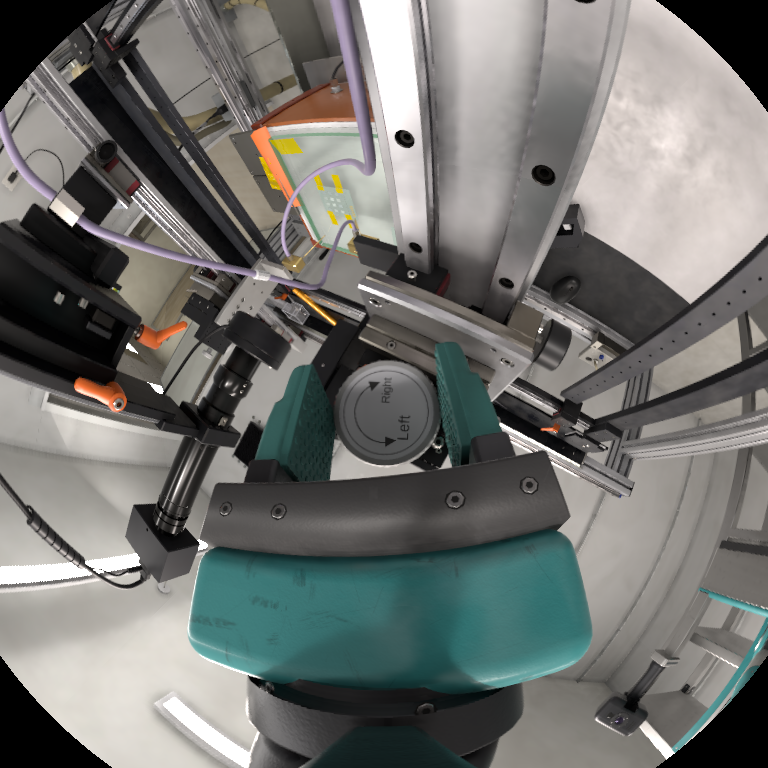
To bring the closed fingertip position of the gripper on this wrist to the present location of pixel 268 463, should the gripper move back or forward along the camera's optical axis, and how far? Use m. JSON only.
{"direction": "back", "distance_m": 0.049}

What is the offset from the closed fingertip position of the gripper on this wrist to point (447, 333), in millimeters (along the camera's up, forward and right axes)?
(26, 6, 33)

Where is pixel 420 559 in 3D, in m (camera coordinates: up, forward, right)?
(-0.036, 0.051, 0.008)

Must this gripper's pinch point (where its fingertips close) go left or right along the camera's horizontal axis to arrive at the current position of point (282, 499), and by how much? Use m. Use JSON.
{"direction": "left", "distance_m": 0.025}

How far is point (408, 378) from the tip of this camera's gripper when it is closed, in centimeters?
1.5

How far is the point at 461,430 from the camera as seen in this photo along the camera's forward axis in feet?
0.266

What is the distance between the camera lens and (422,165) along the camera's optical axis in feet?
0.259

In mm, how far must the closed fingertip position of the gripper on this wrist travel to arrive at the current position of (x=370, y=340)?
38

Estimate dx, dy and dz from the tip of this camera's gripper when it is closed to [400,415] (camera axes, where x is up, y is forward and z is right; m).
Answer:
(-0.014, 0.001, 0.009)

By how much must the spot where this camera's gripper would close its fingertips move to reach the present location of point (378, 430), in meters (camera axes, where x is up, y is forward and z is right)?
(-0.021, 0.001, -0.001)

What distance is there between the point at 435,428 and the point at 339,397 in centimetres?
4.9

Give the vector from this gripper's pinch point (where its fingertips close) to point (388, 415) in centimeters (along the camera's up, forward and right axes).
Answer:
(-1.4, 0.2, 0.4)

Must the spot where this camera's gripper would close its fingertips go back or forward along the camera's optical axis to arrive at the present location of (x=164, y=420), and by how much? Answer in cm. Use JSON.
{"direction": "forward", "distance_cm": 5.3}

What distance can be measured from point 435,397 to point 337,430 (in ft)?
0.163

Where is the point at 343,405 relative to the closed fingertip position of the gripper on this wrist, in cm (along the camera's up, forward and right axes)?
(-1.0, 0.6, -1.8)

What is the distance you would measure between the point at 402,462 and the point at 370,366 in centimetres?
5.0

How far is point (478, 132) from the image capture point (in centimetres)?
6.5

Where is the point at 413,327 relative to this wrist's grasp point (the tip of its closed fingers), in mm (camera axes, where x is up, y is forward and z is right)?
(32, 22, 18)

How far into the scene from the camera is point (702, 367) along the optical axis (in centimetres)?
101.2

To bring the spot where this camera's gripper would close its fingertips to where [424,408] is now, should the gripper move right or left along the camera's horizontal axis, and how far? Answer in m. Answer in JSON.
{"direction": "right", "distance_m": 0.021}
